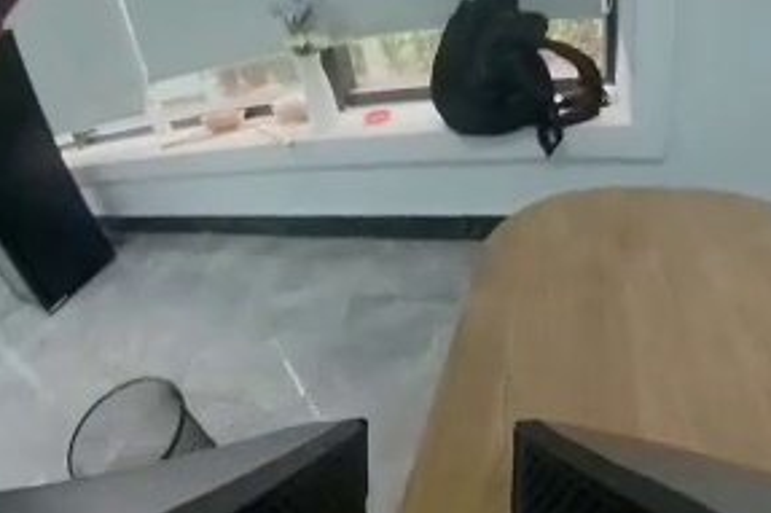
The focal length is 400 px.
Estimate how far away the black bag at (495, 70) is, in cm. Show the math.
Real span ≈ 39.1 cm
Endpoints: (446, 26), (562, 131)
Apparent span = √((562 − 446)² + (131 − 26)²) = 156 px
Depth = focal length × real span ÷ apparent span = 400 × 39.1 ÷ 156 = 100.3 cm
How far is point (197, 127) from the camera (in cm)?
160.6
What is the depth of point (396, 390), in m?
0.869
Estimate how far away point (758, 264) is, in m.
0.405
